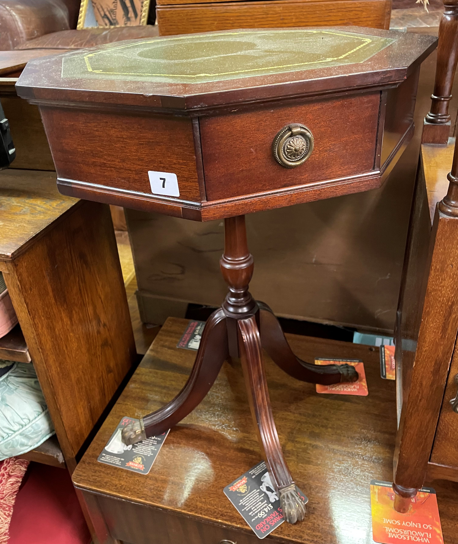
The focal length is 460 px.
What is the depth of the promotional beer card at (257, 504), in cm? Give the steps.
Endpoints: (242, 475), (279, 525)
Actual size ≈ 11.6 cm
Size in pixels = √((279 − 242)² + (525 − 475)²) = 62 px
Depth = focal length × actual size ÷ size in pixels = 460 × 11.6 ÷ 62 = 86.1 cm
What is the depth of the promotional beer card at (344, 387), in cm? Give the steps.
Endpoints: (315, 385), (367, 388)
Actual size ≈ 12.2 cm
Size in pixels = √((367 − 315)² + (388 − 385)²) = 52 px
Depth = focal length × actual size ÷ size in pixels = 460 × 12.2 ÷ 52 = 107.9 cm
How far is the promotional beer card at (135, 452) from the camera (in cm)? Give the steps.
Endpoints: (97, 460), (169, 430)
Actual size ≈ 16.3 cm
Size in pixels = √((169 − 97)² + (460 − 430)²) = 78 px
Depth = focal length × actual size ÷ size in pixels = 460 × 16.3 ÷ 78 = 96.1 cm
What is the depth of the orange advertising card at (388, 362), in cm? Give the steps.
Endpoints: (387, 344), (388, 379)
Actual size ≈ 8.5 cm
Size in pixels = √((388 − 387)² + (379 − 344)²) = 35 px
Depth = focal length × actual size ÷ size in pixels = 460 × 8.5 ÷ 35 = 111.7 cm
